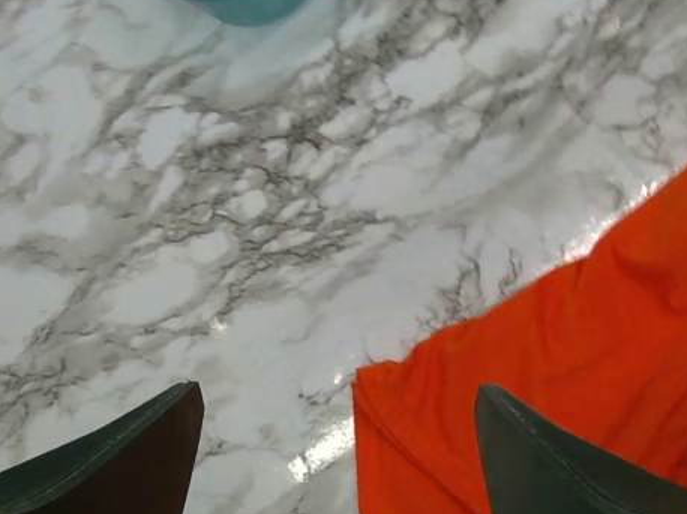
> Is 18 inches more than the distance from the fingertips to the fabric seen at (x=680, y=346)?
A) No
B) Yes
B)
